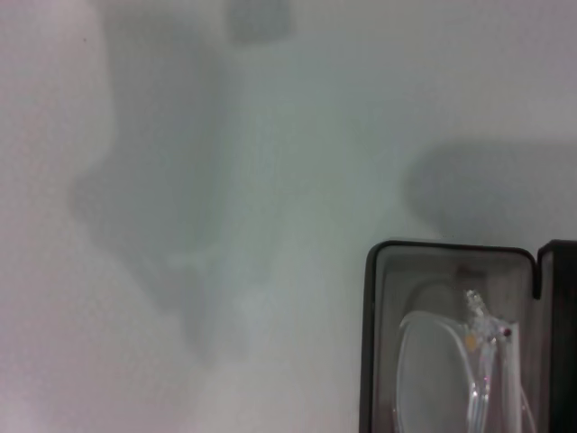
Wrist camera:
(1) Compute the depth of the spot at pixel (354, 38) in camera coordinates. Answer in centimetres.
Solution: 25.0 centimetres
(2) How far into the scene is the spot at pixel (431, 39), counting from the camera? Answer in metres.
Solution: 0.254 metres
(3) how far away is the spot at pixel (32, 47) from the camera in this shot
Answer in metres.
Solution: 0.234 metres
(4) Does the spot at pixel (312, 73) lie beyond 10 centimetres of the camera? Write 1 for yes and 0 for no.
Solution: 1
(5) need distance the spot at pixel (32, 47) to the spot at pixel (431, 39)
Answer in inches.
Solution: 6.9 inches
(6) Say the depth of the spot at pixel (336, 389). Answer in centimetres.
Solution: 23.8 centimetres
